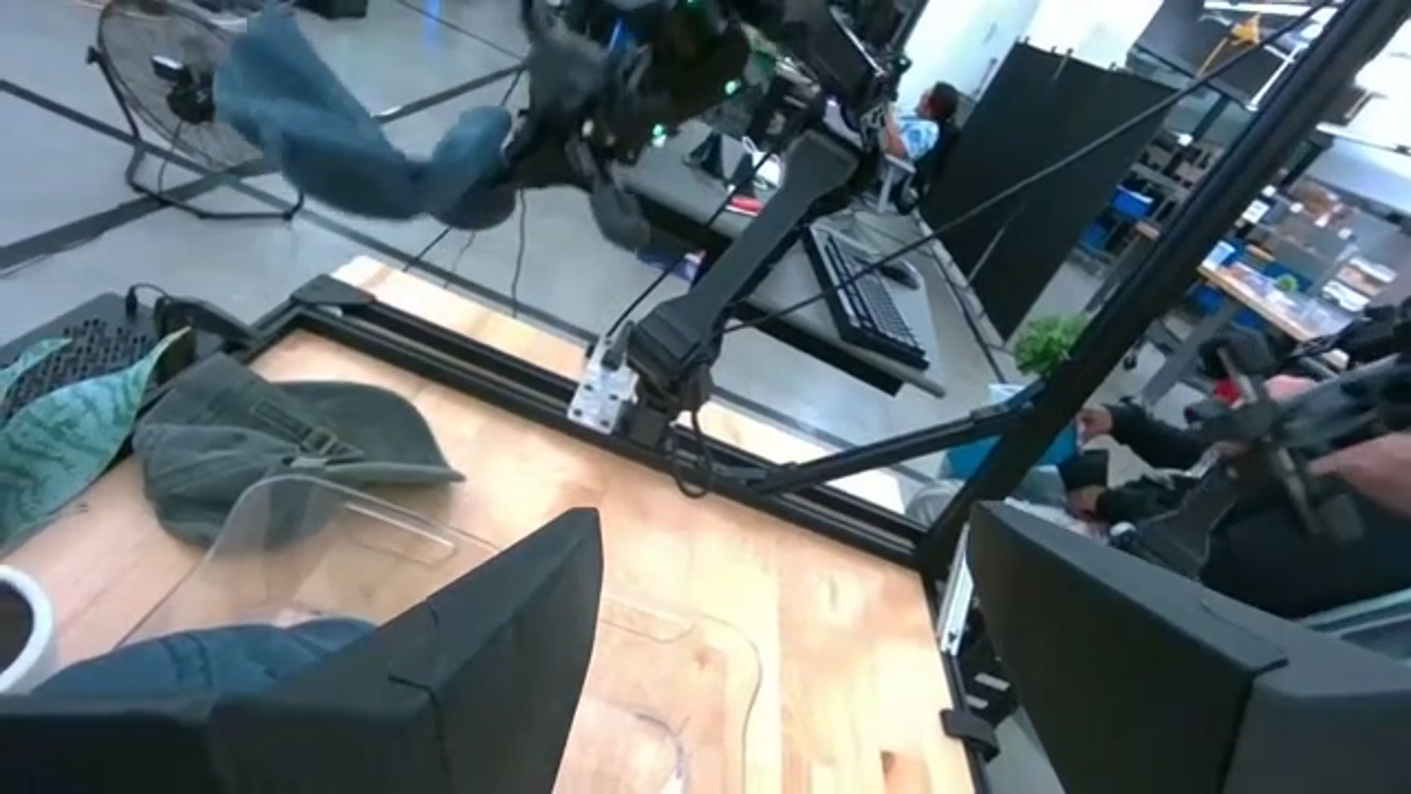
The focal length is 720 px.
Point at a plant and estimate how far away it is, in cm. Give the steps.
Location: (1050, 331)
Edge pixels: (1025, 371), (1061, 315)
Span in the image = √((1061 − 1025)² + (371 − 315)²) = 67 px
Real span ≈ 15.2 cm
Distance from the camera = focal length × real span / span in the image = 720 × 15.2 / 67 = 163.3 cm
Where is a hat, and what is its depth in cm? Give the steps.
Location: (237, 428)
Edge pixels: (145, 466), (403, 401)
Span in the image = √((403 − 145)² + (466 − 401)²) = 266 px
Real span ≈ 20.0 cm
Distance from the camera = focal length × real span / span in the image = 720 × 20.0 / 266 = 54.1 cm
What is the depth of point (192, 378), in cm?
55.9
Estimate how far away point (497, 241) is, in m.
3.021
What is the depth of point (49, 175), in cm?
212.5
